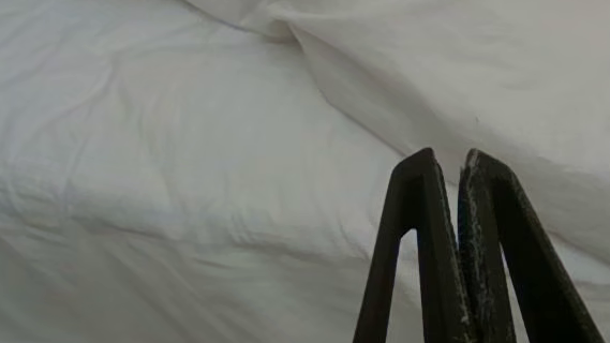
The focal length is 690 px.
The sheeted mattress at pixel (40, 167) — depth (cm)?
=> The depth is 54.5 cm.
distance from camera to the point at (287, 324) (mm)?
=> About 532 mm.
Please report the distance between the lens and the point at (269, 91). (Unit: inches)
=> Close to 21.8 in.
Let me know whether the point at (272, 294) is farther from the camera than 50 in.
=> no
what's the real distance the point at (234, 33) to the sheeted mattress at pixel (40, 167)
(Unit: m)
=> Just about 0.193 m.
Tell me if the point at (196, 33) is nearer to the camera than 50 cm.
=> no
